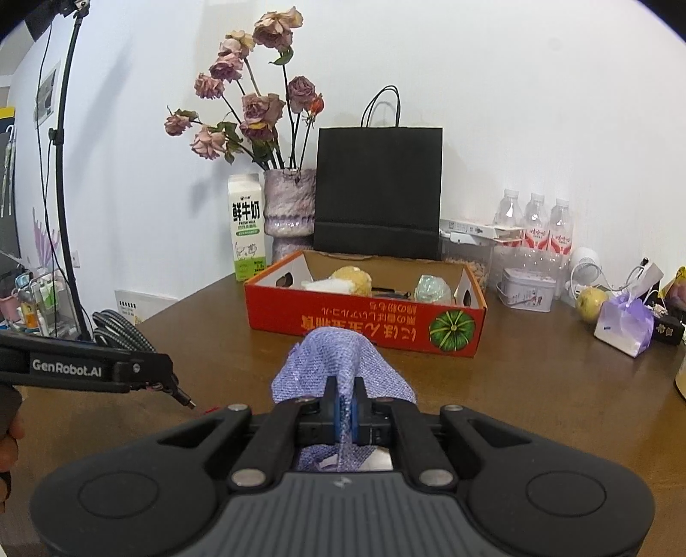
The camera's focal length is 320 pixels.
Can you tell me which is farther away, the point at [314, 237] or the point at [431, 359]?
The point at [314, 237]
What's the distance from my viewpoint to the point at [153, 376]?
15 centimeters
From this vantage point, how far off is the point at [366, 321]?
41 centimeters
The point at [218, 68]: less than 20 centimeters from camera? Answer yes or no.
No
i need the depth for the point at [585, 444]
23 centimeters
